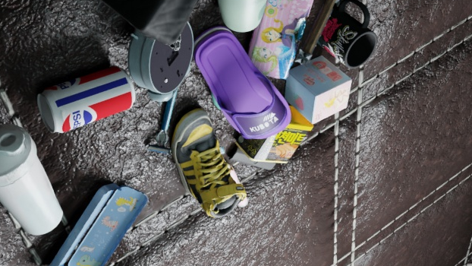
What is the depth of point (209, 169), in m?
1.262
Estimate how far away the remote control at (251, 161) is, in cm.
146.7
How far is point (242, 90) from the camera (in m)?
1.177
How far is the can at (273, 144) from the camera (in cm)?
141.2
